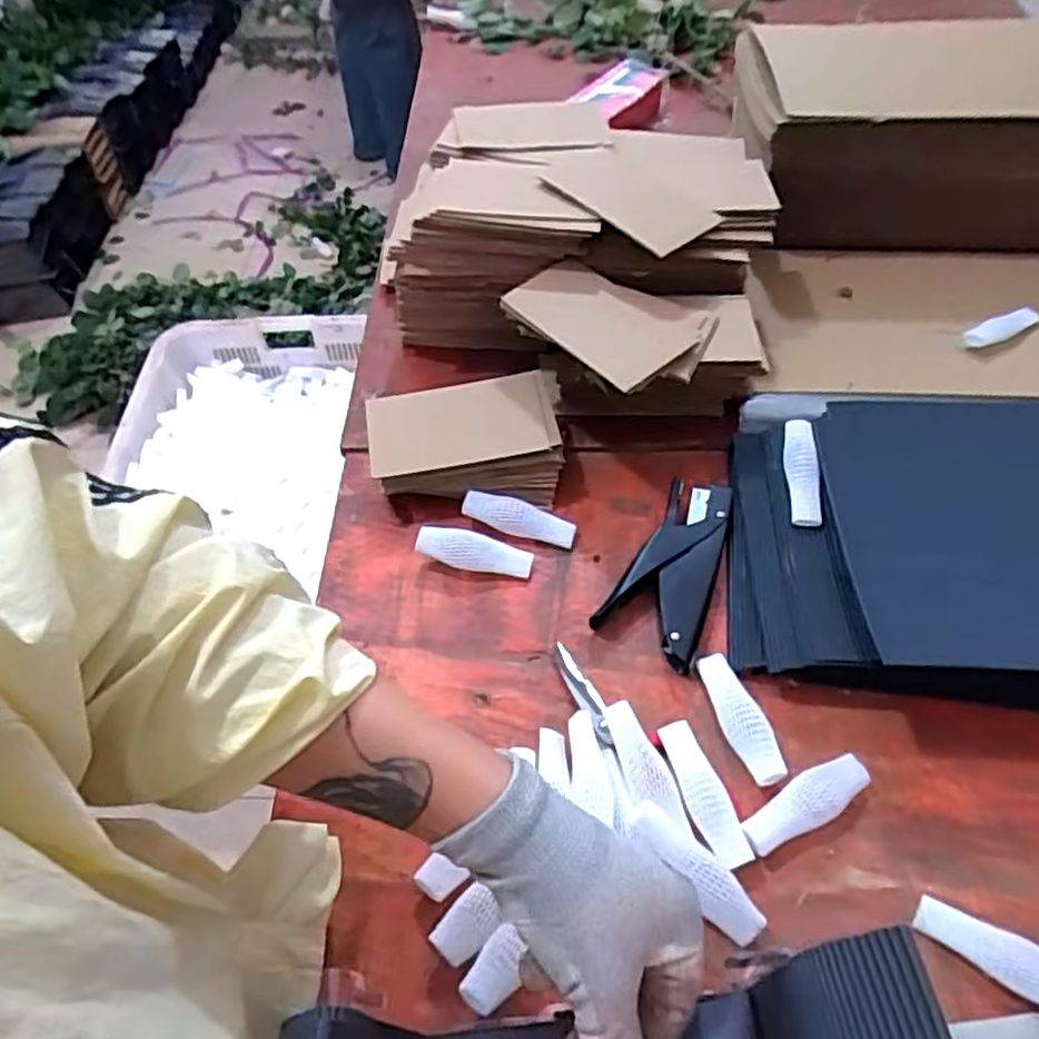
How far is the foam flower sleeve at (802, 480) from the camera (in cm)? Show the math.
Edge pixels: (795, 419), (809, 528)
Real size ~ 8.3 cm
Apparent size = sqrt((809 - 795)**2 + (528 - 419)**2) = 110 px
Focal length ~ 760 px
Distance = focal length * real size / apparent size = 760 * 8.3 / 110 = 57.3 cm
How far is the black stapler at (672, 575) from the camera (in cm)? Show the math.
Edge pixels: (727, 487), (594, 630)
Real size ~ 14.3 cm
Apparent size = sqrt((727 - 594)**2 + (630 - 487)**2) = 195 px
Distance = focal length * real size / apparent size = 760 * 14.3 / 195 = 55.7 cm
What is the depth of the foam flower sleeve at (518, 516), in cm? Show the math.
Edge pixels: (463, 498), (574, 542)
Real size ~ 9.2 cm
Apparent size = sqrt((574 - 463)**2 + (542 - 498)**2) = 119 px
Distance = focal length * real size / apparent size = 760 * 9.2 / 119 = 58.8 cm
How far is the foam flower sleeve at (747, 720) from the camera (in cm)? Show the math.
Edge pixels: (706, 655), (776, 785)
Real size ~ 9.4 cm
Apparent size = sqrt((776 - 706)**2 + (785 - 655)**2) = 148 px
Distance = focal length * real size / apparent size = 760 * 9.4 / 148 = 48.3 cm
